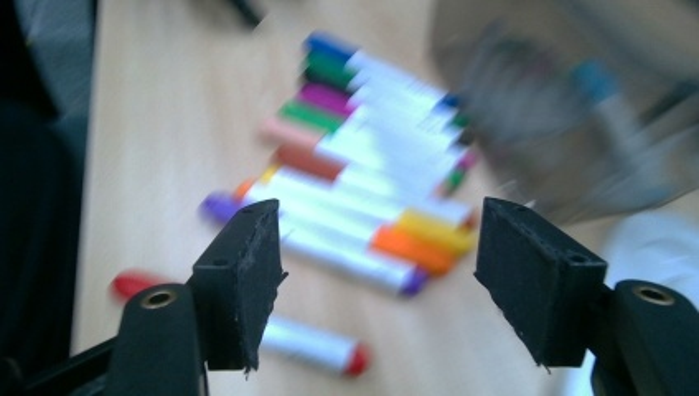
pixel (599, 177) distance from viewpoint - 7 in.
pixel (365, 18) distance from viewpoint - 13 in.
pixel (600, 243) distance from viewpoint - 9 in.
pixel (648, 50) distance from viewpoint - 5 in.
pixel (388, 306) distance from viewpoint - 8 in.
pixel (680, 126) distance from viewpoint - 5 in.
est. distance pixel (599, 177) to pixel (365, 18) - 10 in.
